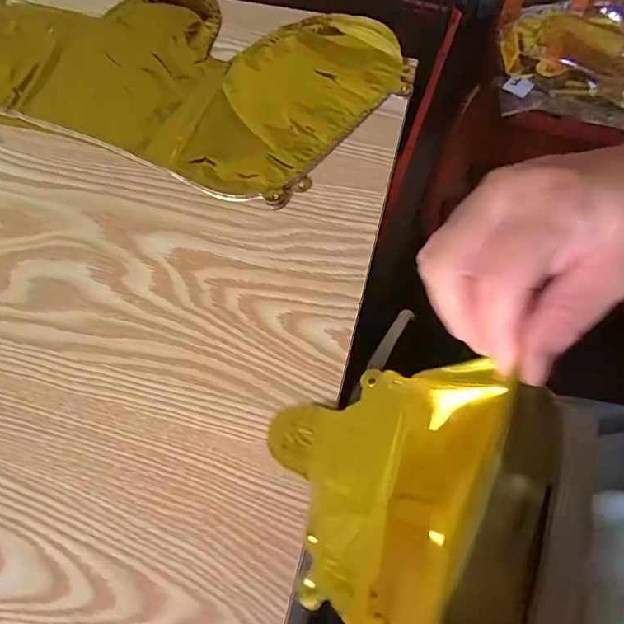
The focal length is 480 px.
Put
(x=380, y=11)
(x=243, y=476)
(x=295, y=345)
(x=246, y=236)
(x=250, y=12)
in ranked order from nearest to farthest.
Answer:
1. (x=243, y=476)
2. (x=295, y=345)
3. (x=246, y=236)
4. (x=250, y=12)
5. (x=380, y=11)

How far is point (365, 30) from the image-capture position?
0.442 meters

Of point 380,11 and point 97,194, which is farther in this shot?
point 380,11

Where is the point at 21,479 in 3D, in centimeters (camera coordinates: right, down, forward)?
(-17.7, 10.2, 28.9)

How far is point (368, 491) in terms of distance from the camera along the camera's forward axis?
0.264 meters

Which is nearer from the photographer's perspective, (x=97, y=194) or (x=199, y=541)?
(x=199, y=541)

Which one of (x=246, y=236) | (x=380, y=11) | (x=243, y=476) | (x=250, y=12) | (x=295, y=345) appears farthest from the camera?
(x=380, y=11)

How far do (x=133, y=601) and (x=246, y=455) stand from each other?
3.79 inches

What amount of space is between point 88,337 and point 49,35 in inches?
12.37

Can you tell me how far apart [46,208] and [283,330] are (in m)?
0.214

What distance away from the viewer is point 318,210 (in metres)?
0.367

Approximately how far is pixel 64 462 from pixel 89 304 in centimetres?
10.6

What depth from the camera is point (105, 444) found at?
0.974ft

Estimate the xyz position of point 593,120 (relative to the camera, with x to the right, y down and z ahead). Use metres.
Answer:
(0.430, -0.293, 0.744)

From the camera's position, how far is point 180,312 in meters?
0.333

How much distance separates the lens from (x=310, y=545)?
0.888ft

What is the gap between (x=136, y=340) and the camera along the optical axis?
1.064ft

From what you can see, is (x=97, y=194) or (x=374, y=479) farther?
(x=97, y=194)

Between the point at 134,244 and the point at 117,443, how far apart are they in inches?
5.69

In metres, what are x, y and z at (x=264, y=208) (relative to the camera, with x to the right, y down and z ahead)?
(-0.037, -0.080, 0.366)

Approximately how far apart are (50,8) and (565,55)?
0.738 m

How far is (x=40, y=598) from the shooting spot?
26.5cm

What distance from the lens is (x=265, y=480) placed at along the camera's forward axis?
0.290 meters
